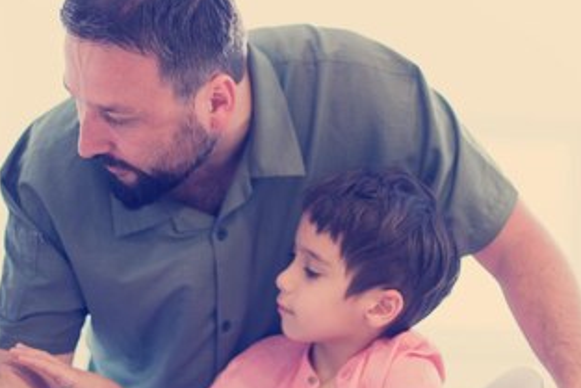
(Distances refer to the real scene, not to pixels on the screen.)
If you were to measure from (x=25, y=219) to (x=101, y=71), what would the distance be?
9.3 inches

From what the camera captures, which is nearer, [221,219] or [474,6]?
[221,219]

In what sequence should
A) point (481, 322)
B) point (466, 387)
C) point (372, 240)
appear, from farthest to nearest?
point (481, 322), point (466, 387), point (372, 240)

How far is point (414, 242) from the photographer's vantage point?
1619 mm

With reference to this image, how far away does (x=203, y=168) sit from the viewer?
69.5 inches

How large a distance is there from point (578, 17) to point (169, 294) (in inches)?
208

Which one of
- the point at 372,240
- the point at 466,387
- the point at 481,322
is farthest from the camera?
the point at 481,322

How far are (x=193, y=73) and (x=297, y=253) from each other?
0.26 meters

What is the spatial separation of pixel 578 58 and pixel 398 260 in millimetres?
5271

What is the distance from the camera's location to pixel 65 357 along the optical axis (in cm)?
172

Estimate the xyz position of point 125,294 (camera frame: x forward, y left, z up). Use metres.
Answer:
(1.71, 0.21, -0.13)

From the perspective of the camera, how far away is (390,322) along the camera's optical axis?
1.63 m

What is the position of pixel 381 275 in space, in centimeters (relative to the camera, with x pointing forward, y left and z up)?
(160, -11, -10)

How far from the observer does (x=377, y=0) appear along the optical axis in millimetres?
6485

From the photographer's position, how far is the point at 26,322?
170 centimetres

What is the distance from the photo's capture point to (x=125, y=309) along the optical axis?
172 centimetres

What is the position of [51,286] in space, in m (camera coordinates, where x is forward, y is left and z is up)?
(1.71, 0.30, -0.12)

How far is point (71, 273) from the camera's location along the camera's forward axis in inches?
67.7

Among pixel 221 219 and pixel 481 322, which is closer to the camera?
pixel 221 219

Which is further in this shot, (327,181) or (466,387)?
(466,387)

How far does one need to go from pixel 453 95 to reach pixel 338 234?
5063 mm

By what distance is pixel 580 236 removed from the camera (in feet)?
21.9

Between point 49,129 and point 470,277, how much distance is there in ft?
16.4
